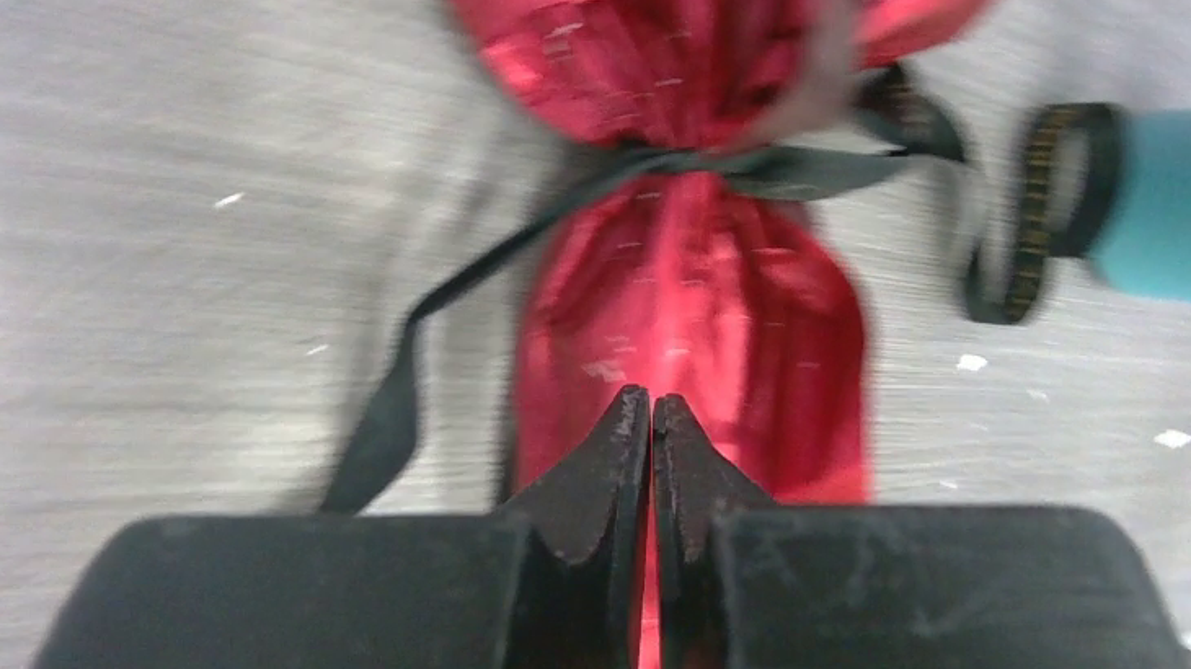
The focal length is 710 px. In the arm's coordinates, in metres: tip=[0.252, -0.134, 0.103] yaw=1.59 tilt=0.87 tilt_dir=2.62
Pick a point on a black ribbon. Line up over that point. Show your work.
Black ribbon: at (782, 172)
Spot straight below the gripper: (531, 345)
Offset right in the picture ≈ 0.055 m
Offset up in the picture ≈ 0.050 m
Picture right, in the arm's axes = (cos(yaw), sin(yaw)) = (cos(1.59), sin(1.59)) = (-0.019, 1.000)
Picture up, in the arm's axes = (-sin(yaw), cos(yaw)) = (-1.000, -0.019)
Move = offset right × picture right + offset up × picture up = 0.055 × (-0.019, 1.000) + 0.050 × (-1.000, -0.019) = (-0.051, 0.054) m
New position = tip + move = (0.252, -0.134) + (-0.051, 0.054) = (0.201, -0.080) m
Length of the move = √((-0.051)² + 0.054²) = 0.074 m
Already lined up (within 0.02 m)? 0.074 ≥ 0.02, so no
